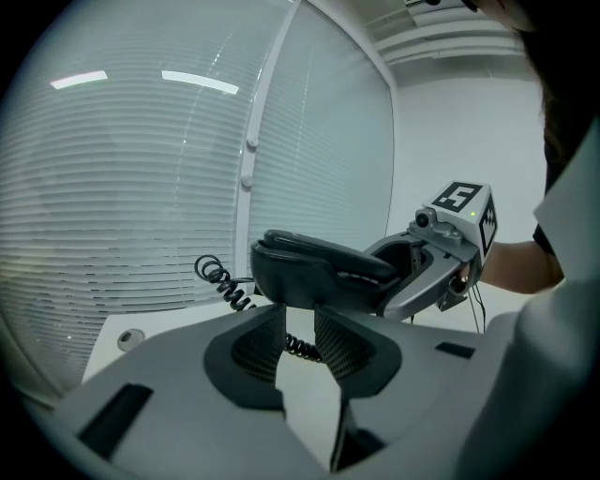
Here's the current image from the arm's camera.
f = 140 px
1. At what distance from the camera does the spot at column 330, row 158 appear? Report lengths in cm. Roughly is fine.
roughly 54cm
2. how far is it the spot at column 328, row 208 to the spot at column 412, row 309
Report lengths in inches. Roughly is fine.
roughly 21in
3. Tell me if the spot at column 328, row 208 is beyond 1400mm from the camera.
no
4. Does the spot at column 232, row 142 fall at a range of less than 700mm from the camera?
yes
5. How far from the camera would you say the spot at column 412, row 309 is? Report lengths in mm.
roughly 89mm
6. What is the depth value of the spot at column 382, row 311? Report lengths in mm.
roughly 92mm
